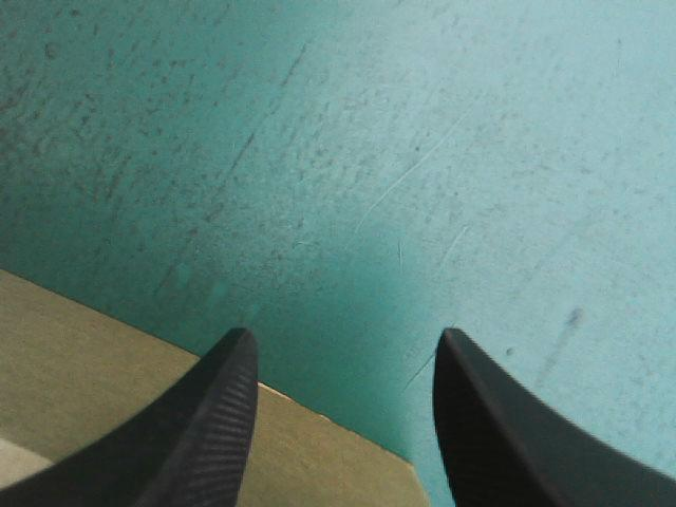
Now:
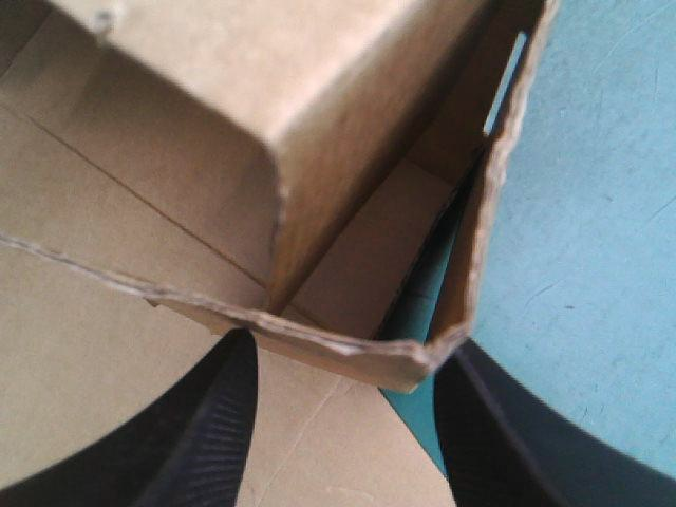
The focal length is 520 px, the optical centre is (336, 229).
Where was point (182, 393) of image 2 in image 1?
on the gripper
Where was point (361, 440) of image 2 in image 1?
out of view
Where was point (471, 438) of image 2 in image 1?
on the gripper
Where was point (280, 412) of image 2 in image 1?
out of view
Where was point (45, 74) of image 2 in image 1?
out of view
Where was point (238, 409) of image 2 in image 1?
on the gripper
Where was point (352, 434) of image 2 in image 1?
out of view
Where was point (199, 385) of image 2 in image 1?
on the gripper
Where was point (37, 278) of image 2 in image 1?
out of view
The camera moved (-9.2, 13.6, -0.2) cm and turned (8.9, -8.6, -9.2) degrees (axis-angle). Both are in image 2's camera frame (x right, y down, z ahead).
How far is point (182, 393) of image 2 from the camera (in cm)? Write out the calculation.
In image 1: it moves with the camera, so can't triangulate
Depth by eye ≈ 8.9 cm
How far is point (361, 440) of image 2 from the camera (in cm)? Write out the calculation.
In image 1: out of view, so can't triangulate
Depth by eye ≈ 25.4 cm
